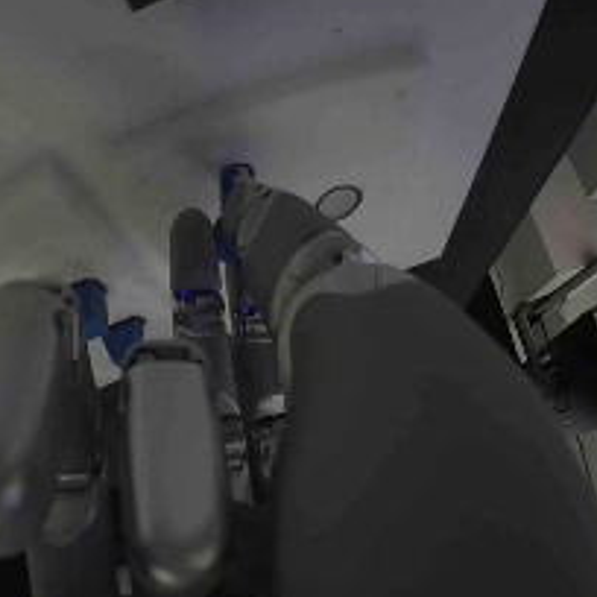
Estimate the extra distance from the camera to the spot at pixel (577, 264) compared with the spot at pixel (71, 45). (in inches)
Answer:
Close to 47.7 in.
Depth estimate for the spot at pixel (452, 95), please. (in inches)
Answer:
About 5.8 in.
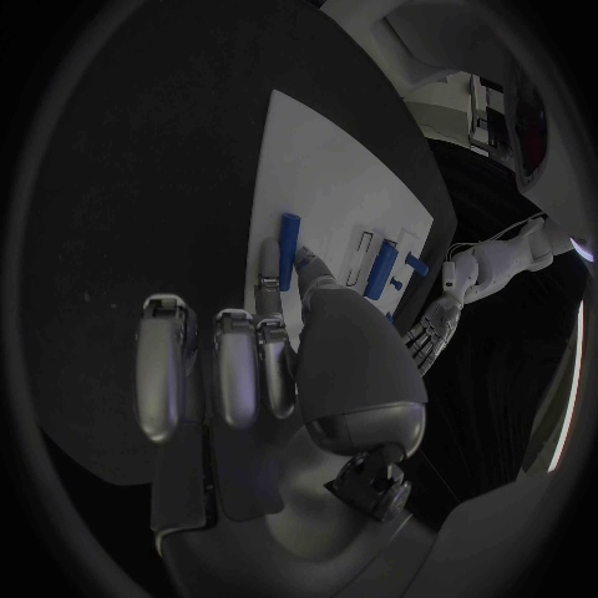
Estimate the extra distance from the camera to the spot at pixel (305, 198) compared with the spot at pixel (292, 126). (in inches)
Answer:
Close to 1.3 in.
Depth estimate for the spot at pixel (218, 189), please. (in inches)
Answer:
About 3.7 in.
